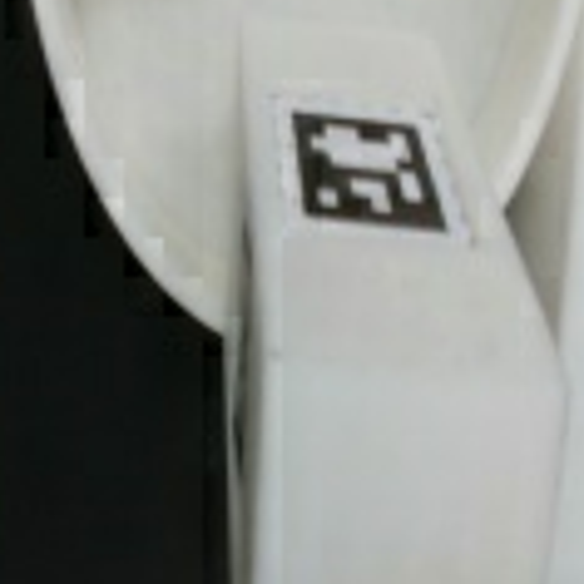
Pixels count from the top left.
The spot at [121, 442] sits 18.0 cm from the camera.
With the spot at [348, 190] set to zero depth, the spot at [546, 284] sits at 5.3 cm.
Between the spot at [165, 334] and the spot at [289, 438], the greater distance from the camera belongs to the spot at [165, 334].
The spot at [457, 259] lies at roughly 10.5 cm from the camera.
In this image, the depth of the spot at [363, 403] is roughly 9.0 cm.
